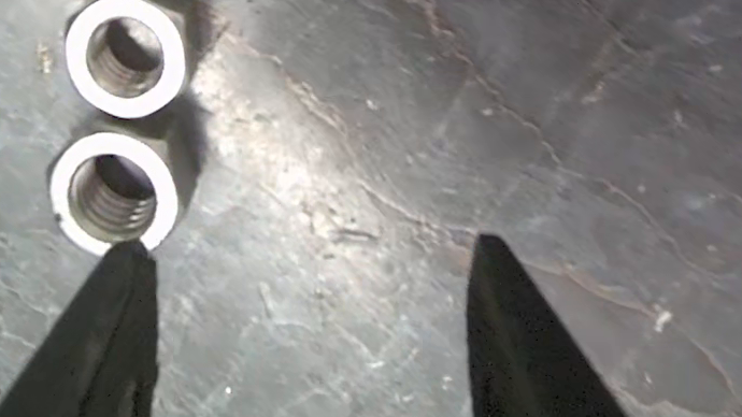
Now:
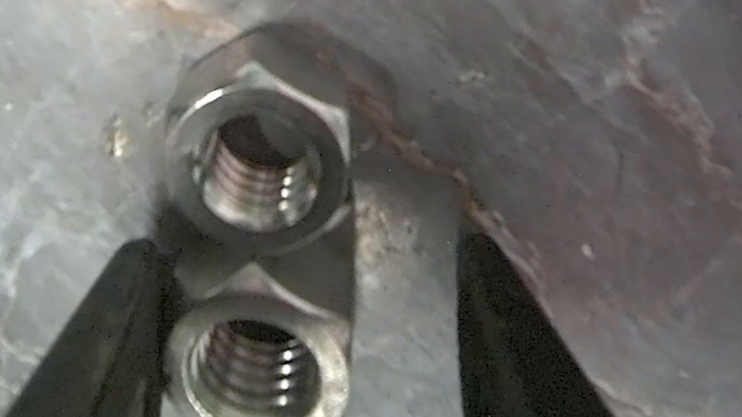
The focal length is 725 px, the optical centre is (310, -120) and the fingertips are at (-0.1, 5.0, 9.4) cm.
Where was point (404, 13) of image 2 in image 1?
out of view
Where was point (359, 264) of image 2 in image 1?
[216, 134]
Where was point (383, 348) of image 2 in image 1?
[243, 198]
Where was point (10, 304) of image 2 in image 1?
out of view
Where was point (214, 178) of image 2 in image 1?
[102, 74]
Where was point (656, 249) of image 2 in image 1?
[415, 98]
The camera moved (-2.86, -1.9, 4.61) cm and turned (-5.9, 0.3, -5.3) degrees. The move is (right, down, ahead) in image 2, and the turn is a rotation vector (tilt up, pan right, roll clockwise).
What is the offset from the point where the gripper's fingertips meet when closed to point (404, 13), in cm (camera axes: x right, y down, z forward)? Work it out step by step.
Match in image 1: out of view, so can't triangulate
Depth: about 8.8 cm
Right of the camera = (x - centre x) * depth / focal length = (404 - 310) * 8.8 / 725 = 1.1 cm
Down from the camera = (y - centre y) * depth / focal length = (13 - (-120)) * 8.8 / 725 = 1.6 cm
Offset = (right, down, depth) - fingertips = (1.1, 1.6, 8.8) - (-0.1, 5.0, 9.4) = (1.2, -3.4, -0.6) cm
Would the fingertips close on that exact spot? no
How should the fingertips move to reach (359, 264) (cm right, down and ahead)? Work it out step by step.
Match in image 1: (216, 134)
Lens distortion: small
With the camera's turn undone = (216, 134) rotated by (5.9, -0.3, 5.3) degrees = (196, 44)
Disparity in y = 44 - 264 = -220 px
Pixels from centre = 44 - (-120) = 164 px
Depth = (focal length * move down - pixels from centre * move ahead) / disparity = (725 * (-1.9) - 164 * 4.61) / (-220) = (-1377.5 - 756.04) / (-220) = -2133.54 / (-220) = 9.7 cm
Right of the camera: about 0.7 cm
Down from the camera: about 4.9 cm
Offset = (right, down, depth) - fingertips = (0.7, 4.9, 9.7) - (-0.1, 5.0, 9.4) = (0.8, -0.1, 0.3) cm
Would the fingertips close on that exact spot? yes
